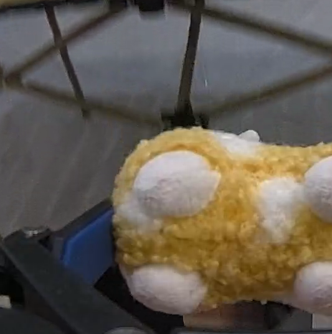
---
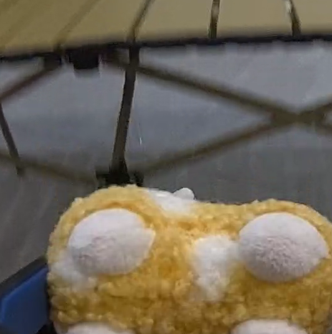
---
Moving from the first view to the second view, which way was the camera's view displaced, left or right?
right
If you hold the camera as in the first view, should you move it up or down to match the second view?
up
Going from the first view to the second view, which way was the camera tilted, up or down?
up
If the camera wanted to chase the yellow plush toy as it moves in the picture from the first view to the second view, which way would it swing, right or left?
left
